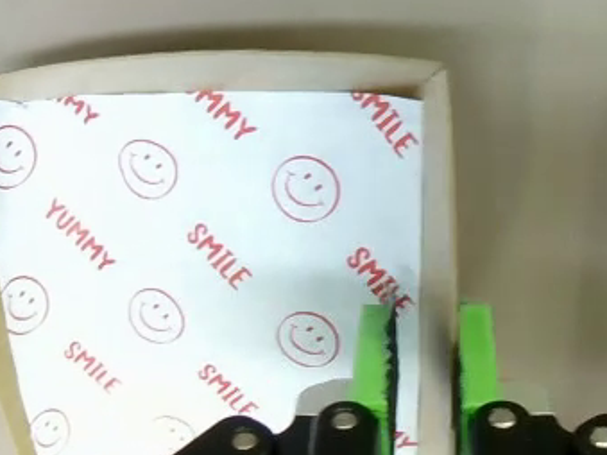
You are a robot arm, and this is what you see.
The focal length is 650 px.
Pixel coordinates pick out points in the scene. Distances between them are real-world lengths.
How far apart, point to point, are pixel column 541, row 355 and pixel column 339, row 224? -> 68 millimetres
Estimate the distance between the camera and pixel column 58, row 79. -> 160 millimetres
Is it pixel column 45, row 317 or pixel column 233, row 24 that's closer to the camera? -> pixel column 233, row 24
distance from camera to pixel column 339, row 224? -> 155 millimetres
Could you estimate how far pixel column 319, row 366 is from the camera? -> 168 millimetres
Please compute the straight-line distance between pixel column 45, row 317 and pixel column 233, row 24. -> 101 millimetres
